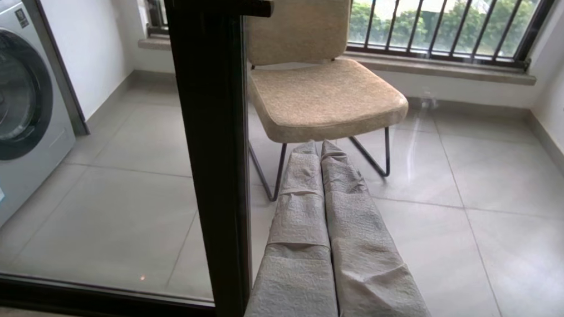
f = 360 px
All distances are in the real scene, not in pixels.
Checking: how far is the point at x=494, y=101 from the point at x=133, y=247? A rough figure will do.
Around 2.0 m, point to point.

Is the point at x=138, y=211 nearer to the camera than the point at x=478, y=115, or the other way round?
The closer one is the point at x=138, y=211.

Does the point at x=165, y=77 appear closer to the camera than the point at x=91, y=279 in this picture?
No.

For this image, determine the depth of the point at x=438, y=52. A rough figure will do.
Depth: 2.0 m.

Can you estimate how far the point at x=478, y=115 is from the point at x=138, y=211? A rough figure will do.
Approximately 1.9 m.

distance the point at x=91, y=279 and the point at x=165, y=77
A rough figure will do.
About 1.3 m, straight-line.

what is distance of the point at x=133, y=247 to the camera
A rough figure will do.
About 1.4 m.

